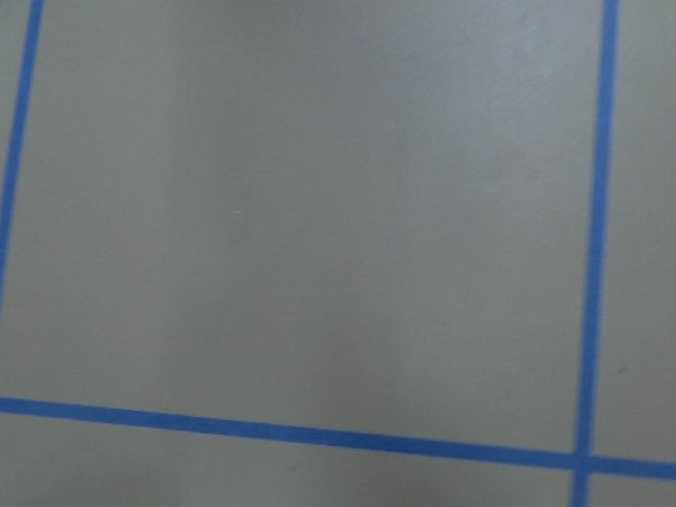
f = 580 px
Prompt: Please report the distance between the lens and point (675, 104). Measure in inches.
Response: about 14.2 in

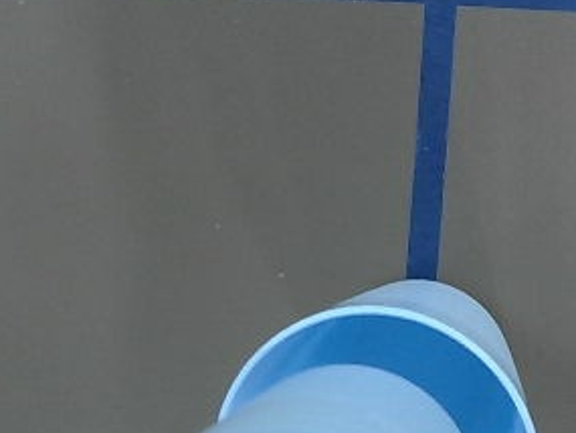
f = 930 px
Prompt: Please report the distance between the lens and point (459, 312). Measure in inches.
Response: about 10.5 in

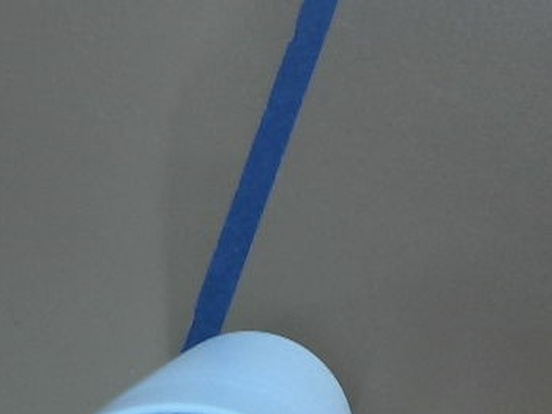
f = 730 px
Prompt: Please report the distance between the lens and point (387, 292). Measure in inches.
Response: about 8.5 in

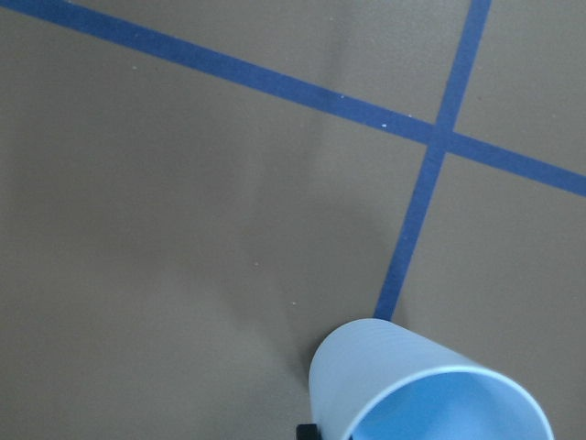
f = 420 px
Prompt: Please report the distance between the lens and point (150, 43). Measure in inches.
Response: about 7.1 in

